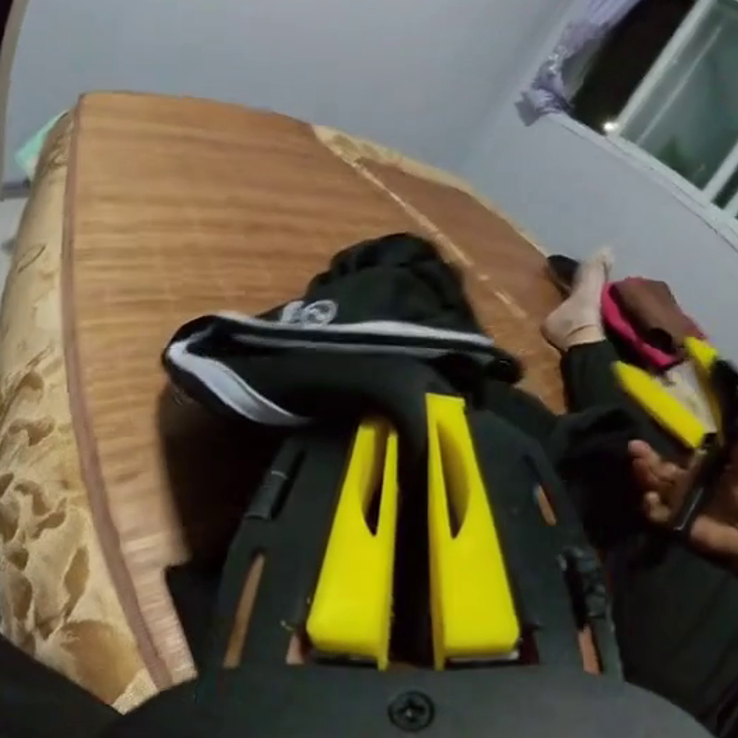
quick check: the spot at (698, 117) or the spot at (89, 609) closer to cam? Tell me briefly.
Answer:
The spot at (89, 609) sits closer.
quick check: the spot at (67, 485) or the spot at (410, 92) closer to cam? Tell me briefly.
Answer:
The spot at (67, 485) sits closer.
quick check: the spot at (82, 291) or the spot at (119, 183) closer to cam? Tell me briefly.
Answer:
The spot at (82, 291) sits closer.
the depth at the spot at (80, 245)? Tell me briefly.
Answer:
It's 45.6cm away.
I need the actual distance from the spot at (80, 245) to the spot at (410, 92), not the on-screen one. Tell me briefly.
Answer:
Somewhere around 246.3cm.
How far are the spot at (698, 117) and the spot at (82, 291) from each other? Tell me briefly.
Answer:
Roughly 311.1cm.
